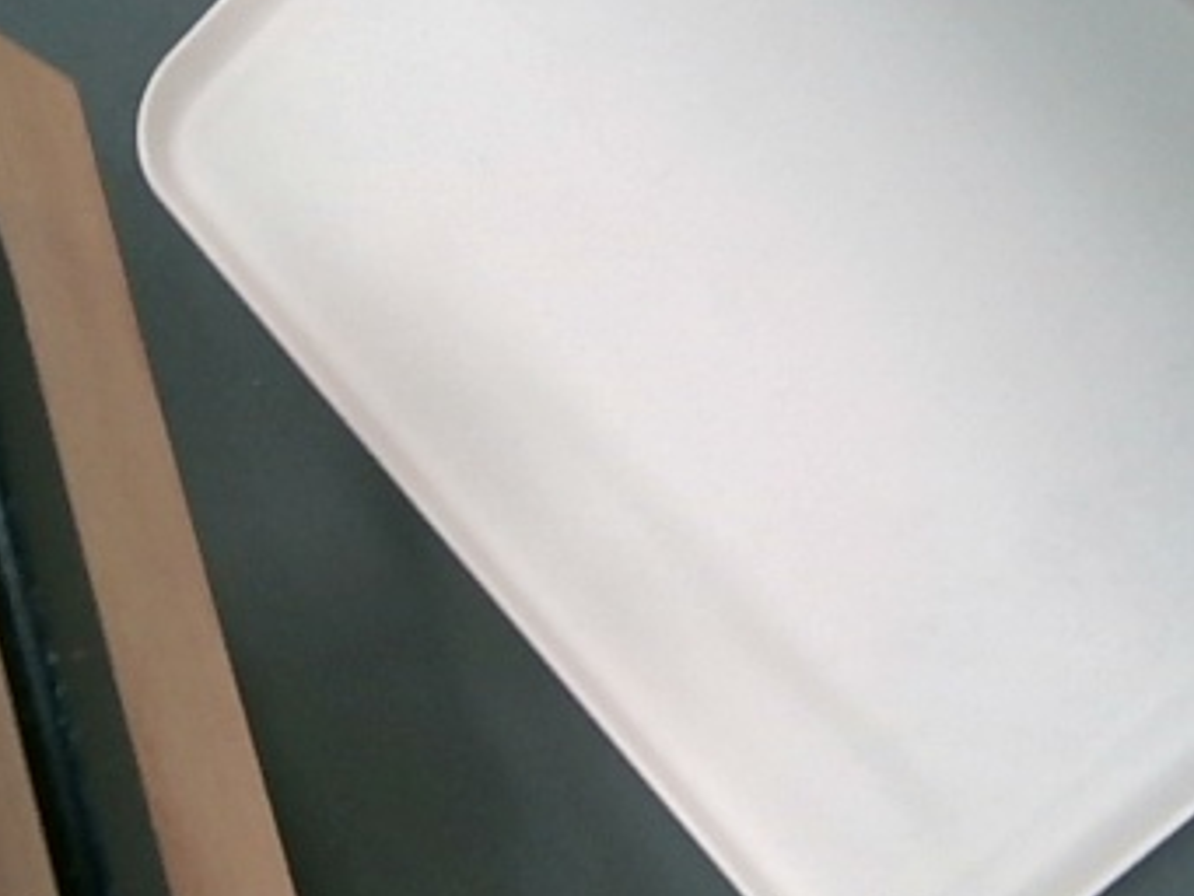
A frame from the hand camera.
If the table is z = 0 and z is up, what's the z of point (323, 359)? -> About 0.0 cm
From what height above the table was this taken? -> About 40.4 cm
